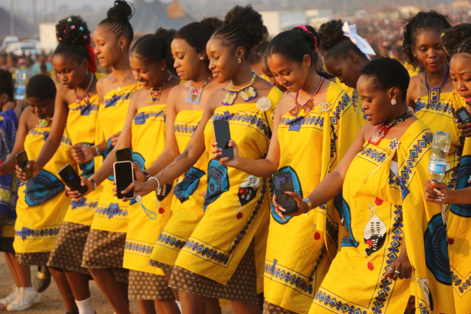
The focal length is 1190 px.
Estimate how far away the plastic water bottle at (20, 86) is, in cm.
1436.7
